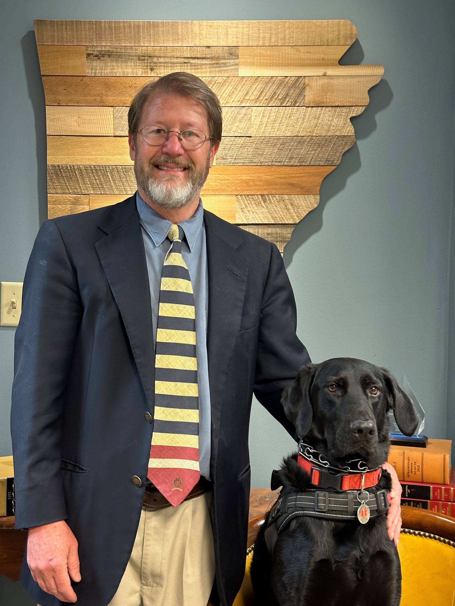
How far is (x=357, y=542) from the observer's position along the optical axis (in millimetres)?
1093

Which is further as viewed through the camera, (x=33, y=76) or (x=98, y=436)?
(x=33, y=76)

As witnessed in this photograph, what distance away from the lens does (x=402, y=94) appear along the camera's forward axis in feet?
6.56

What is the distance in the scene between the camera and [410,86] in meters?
2.00

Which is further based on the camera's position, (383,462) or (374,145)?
(374,145)

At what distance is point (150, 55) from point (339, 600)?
1728 millimetres

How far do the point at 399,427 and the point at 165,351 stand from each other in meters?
0.52

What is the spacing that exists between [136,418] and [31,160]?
1.30 m

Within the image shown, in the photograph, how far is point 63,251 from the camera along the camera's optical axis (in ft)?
3.77

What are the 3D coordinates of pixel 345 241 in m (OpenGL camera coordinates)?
(0.42, 0.22, -2.05)

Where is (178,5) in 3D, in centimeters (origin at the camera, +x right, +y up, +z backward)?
(-17, 105, -200)

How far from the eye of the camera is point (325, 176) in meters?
2.02

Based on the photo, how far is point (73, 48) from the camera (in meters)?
1.95

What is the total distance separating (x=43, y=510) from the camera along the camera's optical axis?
104 cm

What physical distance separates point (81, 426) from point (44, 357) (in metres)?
0.15

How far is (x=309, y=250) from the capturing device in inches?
80.9

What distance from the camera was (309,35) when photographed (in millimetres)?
1954

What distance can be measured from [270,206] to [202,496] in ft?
3.64

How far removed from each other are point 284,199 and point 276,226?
0.10 meters

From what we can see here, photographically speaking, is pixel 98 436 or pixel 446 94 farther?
pixel 446 94

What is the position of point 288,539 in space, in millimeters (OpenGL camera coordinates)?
(120, -467, -1125)
